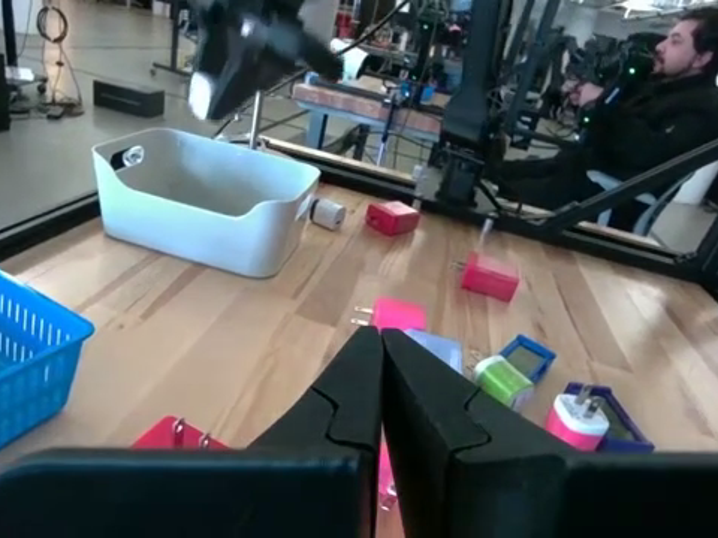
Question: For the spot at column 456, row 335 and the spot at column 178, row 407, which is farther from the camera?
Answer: That would be the spot at column 456, row 335.

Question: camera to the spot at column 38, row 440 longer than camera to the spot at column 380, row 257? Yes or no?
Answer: No

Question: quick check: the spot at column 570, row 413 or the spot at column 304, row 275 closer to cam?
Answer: The spot at column 570, row 413 sits closer.

